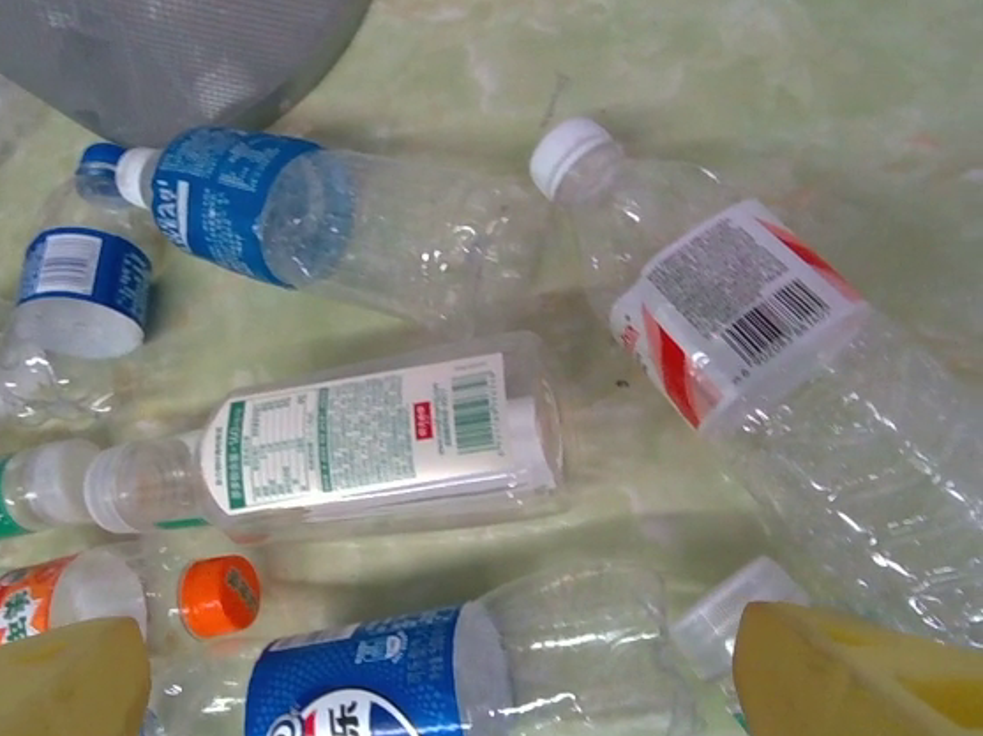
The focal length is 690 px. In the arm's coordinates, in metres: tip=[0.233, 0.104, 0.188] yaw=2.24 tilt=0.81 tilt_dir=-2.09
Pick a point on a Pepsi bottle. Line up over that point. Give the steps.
Pepsi bottle: at (389, 708)
Where the gripper would land: (603, 610)
Error right in the picture ≈ -0.064 m
Error up in the picture ≈ -0.027 m
Picture right, in the arm's axes = (cos(yaw), sin(yaw)) = (cos(2.24), sin(2.24)) = (-0.620, 0.784)
Picture up, in the arm's axes = (-sin(yaw), cos(yaw)) = (-0.784, -0.620)
Move = error right × picture right + error up × picture up = -0.064 × (-0.620, 0.784) + (-0.027) × (-0.784, -0.620) = (0.061, -0.033) m
Target = tip + move = (0.233, 0.104) + (0.061, -0.033) = (0.294, 0.071) m
Length of the move = √(0.061² + (-0.033)²) = 0.069 m
Lined up before the move (within 0.02 m)? 0.069 ≥ 0.02, so no
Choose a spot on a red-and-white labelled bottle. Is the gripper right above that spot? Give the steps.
Red-and-white labelled bottle: at (740, 320)
Where the gripper would land: (603, 610)
Error right in the picture ≈ 0.051 m
Error up in the picture ≈ 0.079 m
Picture right, in the arm's axes = (cos(yaw), sin(yaw)) = (cos(2.24), sin(2.24)) = (-0.620, 0.784)
Picture up, in the arm's axes = (-sin(yaw), cos(yaw)) = (-0.784, -0.620)
Move = error right × picture right + error up × picture up = 0.051 × (-0.620, 0.784) + 0.079 × (-0.784, -0.620) = (-0.094, -0.009) m
Target = tip + move = (0.233, 0.104) + (-0.094, -0.009) = (0.139, 0.095) m
Length of the move = √((-0.094)² + (-0.009)²) = 0.094 m
Lined up (within 0.02 m)? 0.094 ≥ 0.02, so no
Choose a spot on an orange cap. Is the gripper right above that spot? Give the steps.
Orange cap: at (221, 595)
Where the gripper would land: (603, 610)
Error right in the picture ≈ -0.141 m
Error up in the picture ≈ 0.007 m
Picture right, in the arm's axes = (cos(yaw), sin(yaw)) = (cos(2.24), sin(2.24)) = (-0.620, 0.784)
Picture up, in the arm's axes = (-sin(yaw), cos(yaw)) = (-0.784, -0.620)
Move = error right × picture right + error up × picture up = -0.141 × (-0.620, 0.784) + 0.007 × (-0.784, -0.620) = (0.082, -0.115) m
Target = tip + move = (0.233, 0.104) + (0.082, -0.115) = (0.315, -0.011) m
Length of the move = √(0.082² + (-0.115)²) = 0.141 m
Lined up (within 0.02 m)? 0.141 ≥ 0.02, so no
